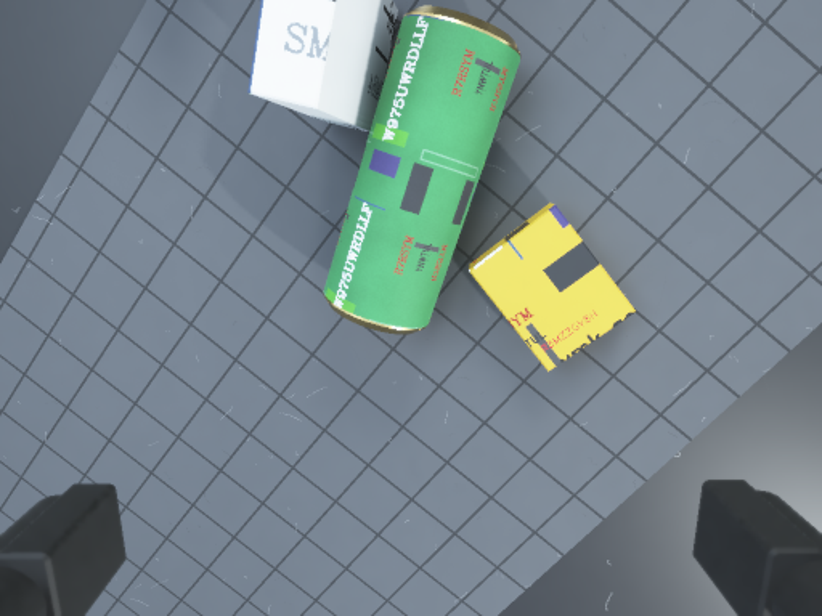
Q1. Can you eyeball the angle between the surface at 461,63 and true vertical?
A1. 78°

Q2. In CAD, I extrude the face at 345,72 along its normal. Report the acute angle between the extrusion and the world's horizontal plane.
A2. 0°

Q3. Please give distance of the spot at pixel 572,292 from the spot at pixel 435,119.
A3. 10.2 centimeters

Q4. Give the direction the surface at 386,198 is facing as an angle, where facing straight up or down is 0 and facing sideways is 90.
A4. 16°

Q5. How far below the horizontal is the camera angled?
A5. 75°

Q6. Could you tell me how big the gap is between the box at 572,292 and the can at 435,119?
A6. 1.0 centimeters

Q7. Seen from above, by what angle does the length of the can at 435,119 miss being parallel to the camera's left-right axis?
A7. 72°

